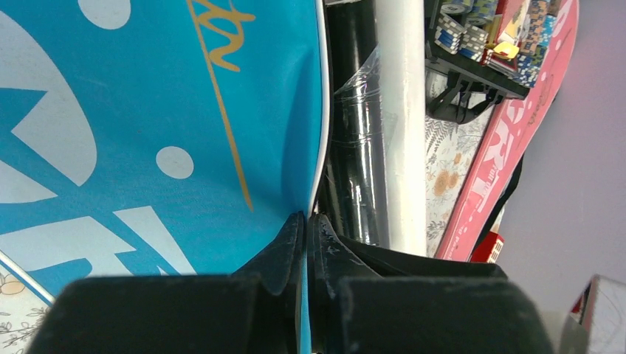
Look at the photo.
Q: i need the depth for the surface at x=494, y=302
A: approximately 1.2 inches
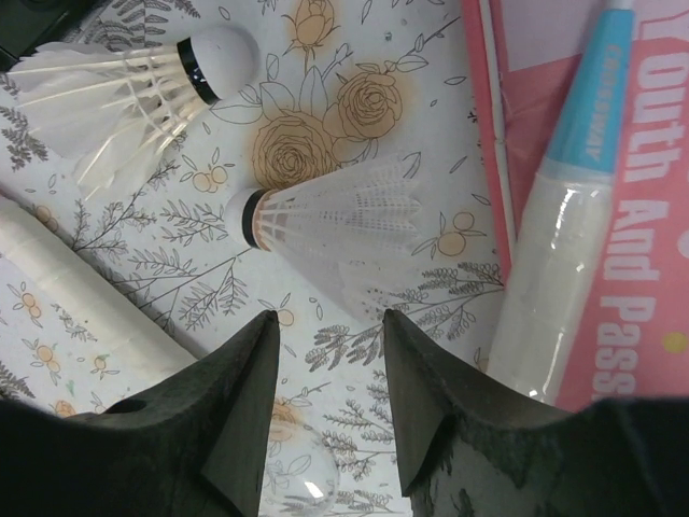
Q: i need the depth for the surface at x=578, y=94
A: approximately 5.7 inches
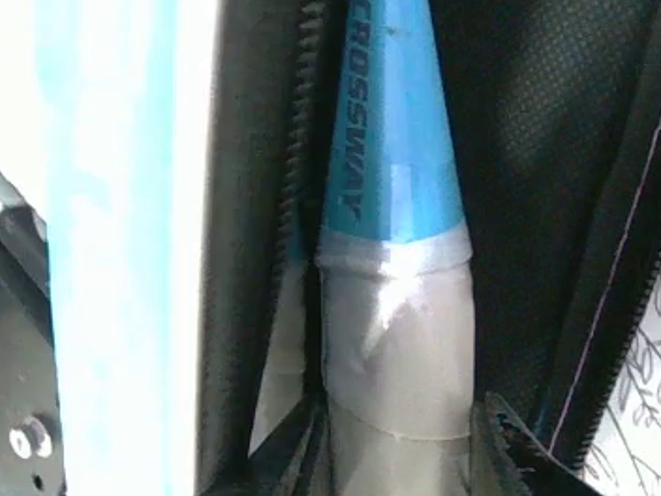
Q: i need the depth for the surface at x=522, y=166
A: approximately 5.4 inches
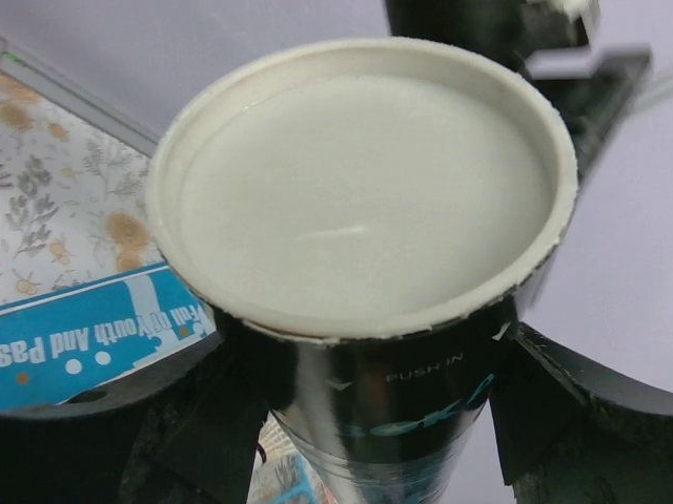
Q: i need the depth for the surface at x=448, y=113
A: approximately 3.5 inches
